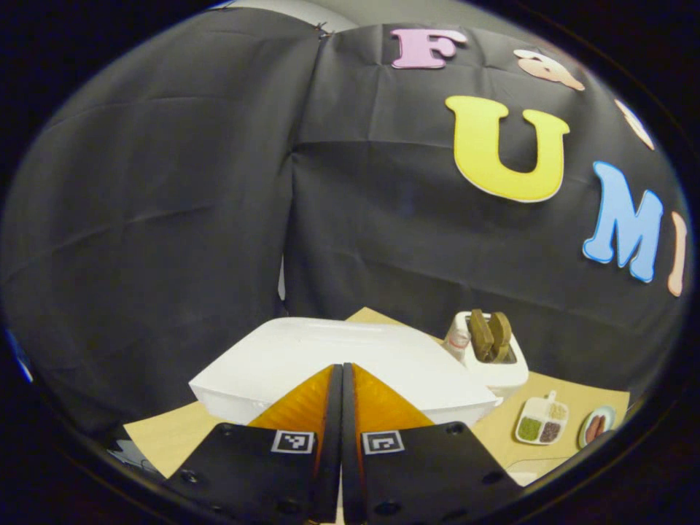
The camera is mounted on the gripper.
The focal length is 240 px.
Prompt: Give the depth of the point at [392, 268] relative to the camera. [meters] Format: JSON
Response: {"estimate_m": 0.680}

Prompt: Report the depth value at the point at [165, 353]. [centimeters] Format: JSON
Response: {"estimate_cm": 53.4}

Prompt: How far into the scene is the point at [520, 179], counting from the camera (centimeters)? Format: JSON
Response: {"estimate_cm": 42.6}

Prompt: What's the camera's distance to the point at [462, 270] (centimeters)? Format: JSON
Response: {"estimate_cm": 58.0}

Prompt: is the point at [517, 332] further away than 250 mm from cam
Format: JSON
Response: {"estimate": true}

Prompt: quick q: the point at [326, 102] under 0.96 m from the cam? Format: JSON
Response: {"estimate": true}

